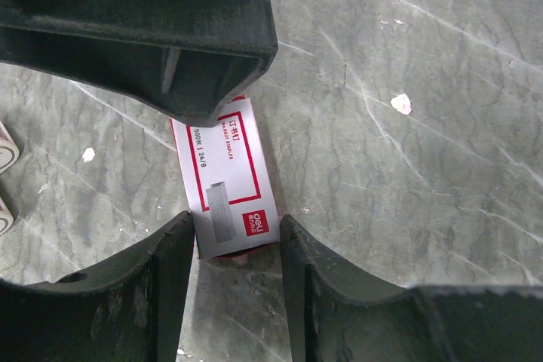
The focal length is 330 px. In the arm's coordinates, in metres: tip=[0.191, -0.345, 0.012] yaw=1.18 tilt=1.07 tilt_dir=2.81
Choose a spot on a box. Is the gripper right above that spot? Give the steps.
Box: pixel (225, 175)
Going straight down, the gripper lands at: (237, 221)
Gap right in the image ≈ -0.004 m
Gap up in the image ≈ 0.020 m
Image right, in the arm's axes = (cos(yaw), sin(yaw)) = (cos(1.18), sin(1.18)) = (0.381, 0.925)
Image up, in the arm's axes = (-sin(yaw), cos(yaw)) = (-0.925, 0.381)
Move = gap right * image right + gap up * image up = -0.004 * (0.381, 0.925) + 0.020 * (-0.925, 0.381) = (-0.020, 0.004) m
Target = tip + move = (0.191, -0.345) + (-0.020, 0.004) = (0.171, -0.341) m
Length of the move = sqrt((-0.020)^2 + 0.004^2) = 0.02040 m
Lined up (within 0.02 m)? 0.02040 >= 0.02, so no
